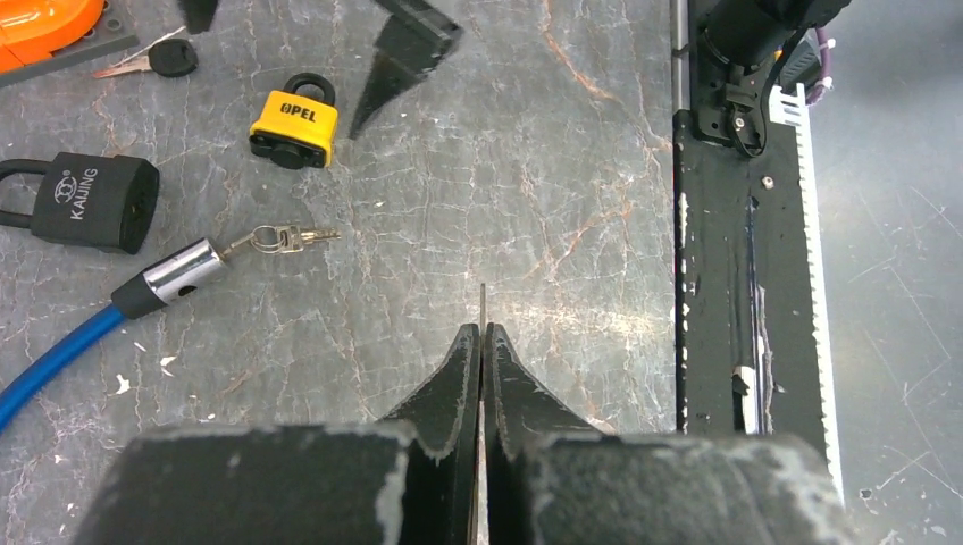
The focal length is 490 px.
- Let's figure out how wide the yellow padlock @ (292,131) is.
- 46 millimetres
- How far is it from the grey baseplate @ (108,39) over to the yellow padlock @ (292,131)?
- 141 millimetres
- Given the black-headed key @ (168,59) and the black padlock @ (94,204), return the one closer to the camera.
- the black padlock
